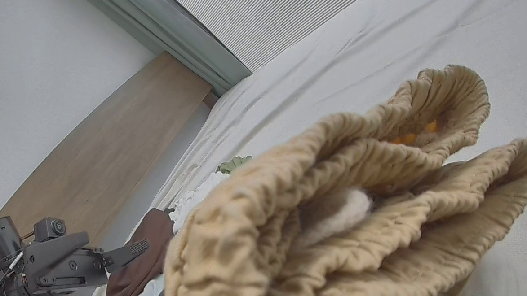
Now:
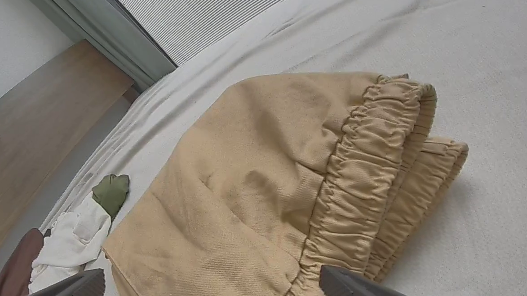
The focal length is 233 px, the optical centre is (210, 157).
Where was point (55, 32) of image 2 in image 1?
[138, 46]
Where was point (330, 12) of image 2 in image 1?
[396, 26]
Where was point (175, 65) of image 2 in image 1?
[249, 70]
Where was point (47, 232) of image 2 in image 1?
[168, 209]
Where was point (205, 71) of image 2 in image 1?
[291, 74]
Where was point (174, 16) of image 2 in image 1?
[247, 26]
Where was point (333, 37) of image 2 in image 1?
[402, 48]
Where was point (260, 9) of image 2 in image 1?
[325, 15]
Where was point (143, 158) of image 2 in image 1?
[259, 144]
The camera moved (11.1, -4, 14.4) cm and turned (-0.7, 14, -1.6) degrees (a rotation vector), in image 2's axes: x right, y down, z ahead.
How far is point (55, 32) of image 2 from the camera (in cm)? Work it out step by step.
Same point in image 1: (138, 46)
Lens distortion: too large to triangulate
Depth ≈ 106.8 cm
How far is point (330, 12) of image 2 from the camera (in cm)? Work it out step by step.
Same point in image 1: (396, 26)
Lens distortion: too large to triangulate
Depth ≈ 33.5 cm
